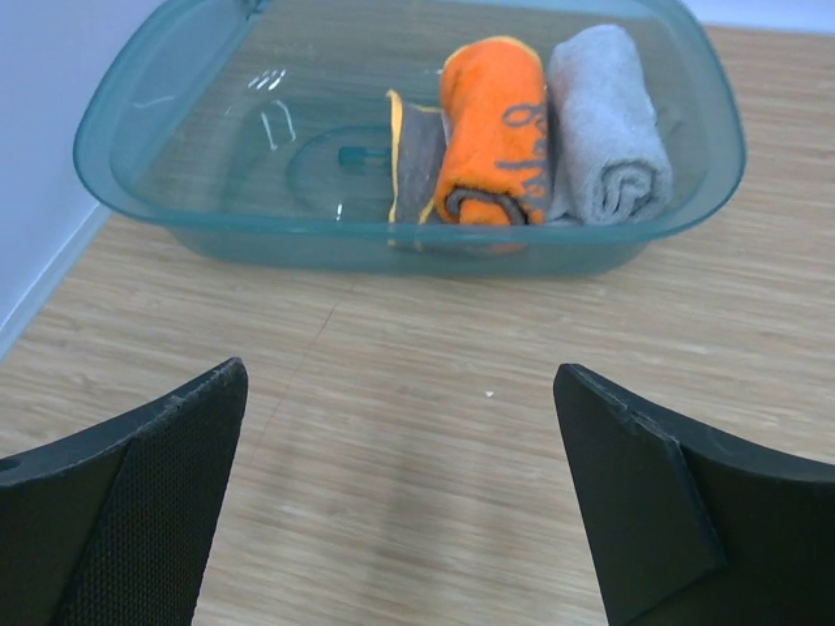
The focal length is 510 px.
the orange towel at (493, 179) lateral offset: right: 5 cm
the grey towel at (613, 179) side relative to gripper (left/right): right
